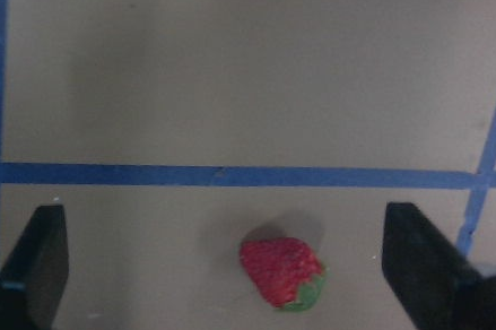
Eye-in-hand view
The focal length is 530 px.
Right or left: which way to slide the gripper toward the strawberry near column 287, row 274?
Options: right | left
right
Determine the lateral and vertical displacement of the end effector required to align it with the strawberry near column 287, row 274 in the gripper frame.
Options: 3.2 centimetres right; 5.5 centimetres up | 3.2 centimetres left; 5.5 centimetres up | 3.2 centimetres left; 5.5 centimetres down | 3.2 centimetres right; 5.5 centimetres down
3.2 centimetres right; 5.5 centimetres down
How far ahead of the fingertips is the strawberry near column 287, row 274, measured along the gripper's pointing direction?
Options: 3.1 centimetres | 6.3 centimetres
6.3 centimetres
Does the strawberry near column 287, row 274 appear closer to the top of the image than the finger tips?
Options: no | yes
no
